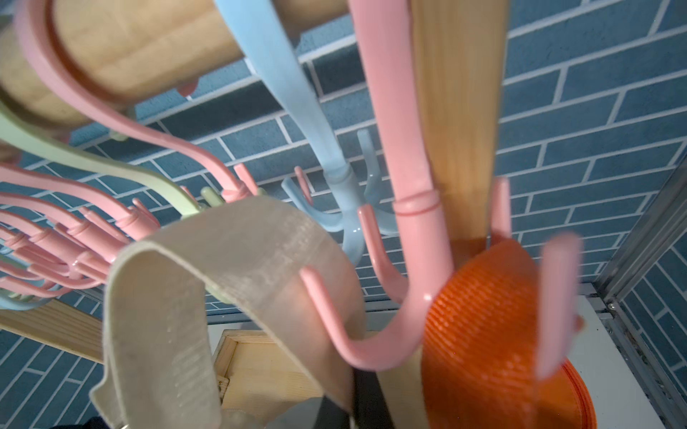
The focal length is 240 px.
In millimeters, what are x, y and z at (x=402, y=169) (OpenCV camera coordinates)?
(14, -12, 60)

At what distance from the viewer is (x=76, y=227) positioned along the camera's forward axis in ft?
0.50

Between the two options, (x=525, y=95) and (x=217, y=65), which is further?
(x=525, y=95)

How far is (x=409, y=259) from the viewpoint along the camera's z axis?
67 mm

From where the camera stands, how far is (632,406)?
14.40 inches

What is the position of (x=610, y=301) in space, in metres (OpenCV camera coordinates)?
(0.514, 0.144, 0.468)

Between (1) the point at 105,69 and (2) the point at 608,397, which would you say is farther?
(2) the point at 608,397

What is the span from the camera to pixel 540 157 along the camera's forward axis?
0.31 m

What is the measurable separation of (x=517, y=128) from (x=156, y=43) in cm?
34.5

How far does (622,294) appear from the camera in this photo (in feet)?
1.49

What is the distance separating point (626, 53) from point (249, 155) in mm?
419

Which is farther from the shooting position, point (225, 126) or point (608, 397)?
point (608, 397)

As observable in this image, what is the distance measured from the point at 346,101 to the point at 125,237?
0.24 metres

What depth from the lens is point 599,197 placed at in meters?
0.35

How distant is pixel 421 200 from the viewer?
0.06 m

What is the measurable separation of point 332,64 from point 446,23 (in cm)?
23.8

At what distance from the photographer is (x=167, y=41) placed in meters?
0.06
